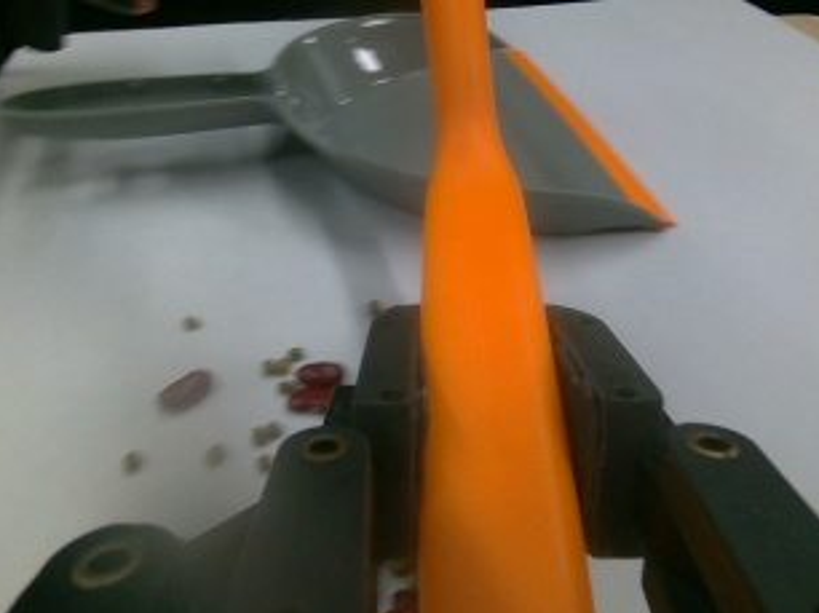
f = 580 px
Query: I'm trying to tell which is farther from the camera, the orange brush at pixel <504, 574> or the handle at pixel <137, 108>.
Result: handle
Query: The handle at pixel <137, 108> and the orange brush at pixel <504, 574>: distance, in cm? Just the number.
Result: 23.1
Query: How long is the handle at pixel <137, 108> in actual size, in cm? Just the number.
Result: 10.1
